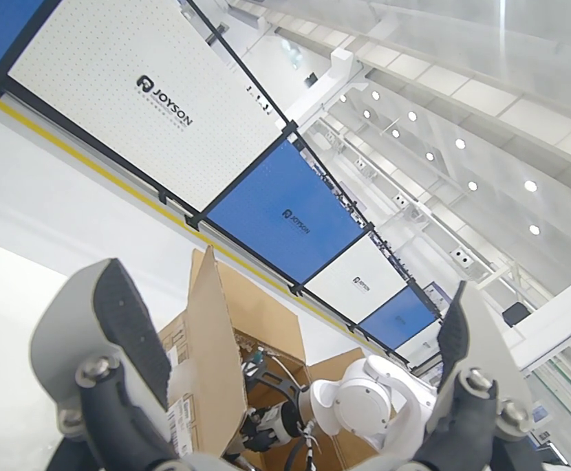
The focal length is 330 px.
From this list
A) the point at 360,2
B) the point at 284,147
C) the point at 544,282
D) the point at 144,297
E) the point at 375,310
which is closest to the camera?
the point at 144,297

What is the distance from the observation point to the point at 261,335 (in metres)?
0.58

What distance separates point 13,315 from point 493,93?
26.372 feet

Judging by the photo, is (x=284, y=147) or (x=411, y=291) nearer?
(x=284, y=147)

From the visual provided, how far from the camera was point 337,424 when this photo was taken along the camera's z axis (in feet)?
1.43

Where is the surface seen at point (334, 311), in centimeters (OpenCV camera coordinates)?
(66.6, 102.0, 431.6)

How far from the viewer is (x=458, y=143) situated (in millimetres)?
7602

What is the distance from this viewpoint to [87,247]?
1.64 meters

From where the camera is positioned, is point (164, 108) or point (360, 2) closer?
point (164, 108)

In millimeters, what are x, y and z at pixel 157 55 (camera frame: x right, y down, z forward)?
(-793, -1113, 2114)

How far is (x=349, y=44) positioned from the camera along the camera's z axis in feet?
27.25

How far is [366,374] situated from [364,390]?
0.03 m

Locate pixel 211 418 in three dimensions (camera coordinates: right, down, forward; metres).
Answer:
(-0.077, 0.190, 0.323)

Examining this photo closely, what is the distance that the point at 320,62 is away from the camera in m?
8.69

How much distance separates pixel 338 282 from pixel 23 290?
3.72 metres

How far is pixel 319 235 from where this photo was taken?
3.45 m

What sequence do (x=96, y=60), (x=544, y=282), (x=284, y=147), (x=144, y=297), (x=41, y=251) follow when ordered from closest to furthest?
(x=41, y=251)
(x=144, y=297)
(x=96, y=60)
(x=284, y=147)
(x=544, y=282)

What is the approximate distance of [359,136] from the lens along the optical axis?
9080 mm

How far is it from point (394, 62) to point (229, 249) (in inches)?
269.96

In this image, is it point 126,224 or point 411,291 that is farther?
point 411,291

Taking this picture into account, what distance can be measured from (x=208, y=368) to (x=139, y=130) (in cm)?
234.9

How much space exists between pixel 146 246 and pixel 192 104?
1.04 metres

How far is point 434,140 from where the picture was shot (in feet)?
26.77
